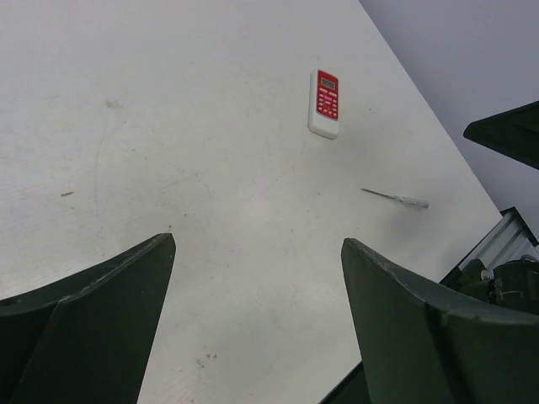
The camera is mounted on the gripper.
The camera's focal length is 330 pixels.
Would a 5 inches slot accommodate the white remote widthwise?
Yep.
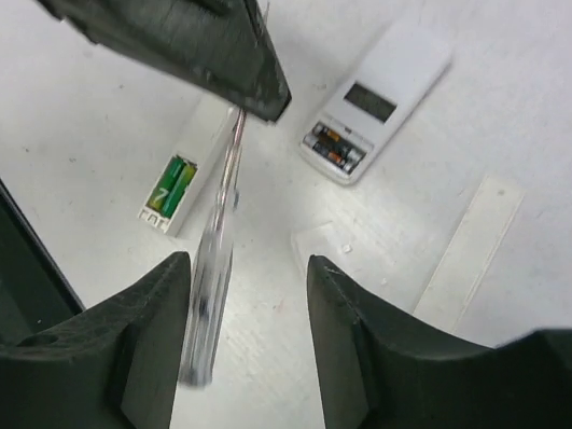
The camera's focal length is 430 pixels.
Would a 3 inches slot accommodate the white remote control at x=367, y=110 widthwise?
Yep.
